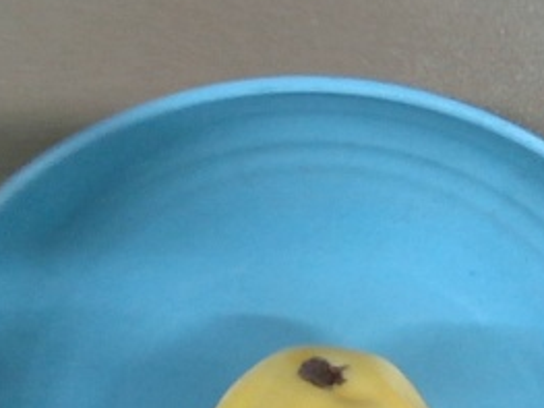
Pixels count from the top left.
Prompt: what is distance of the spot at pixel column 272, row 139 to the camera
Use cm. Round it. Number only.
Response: 18

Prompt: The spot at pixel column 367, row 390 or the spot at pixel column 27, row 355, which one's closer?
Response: spot at pixel column 367, row 390

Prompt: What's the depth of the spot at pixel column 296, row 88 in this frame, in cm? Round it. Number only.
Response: 17

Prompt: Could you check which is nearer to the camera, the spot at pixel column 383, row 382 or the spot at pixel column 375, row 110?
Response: spot at pixel column 383, row 382

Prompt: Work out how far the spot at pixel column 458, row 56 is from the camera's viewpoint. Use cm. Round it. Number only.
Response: 18

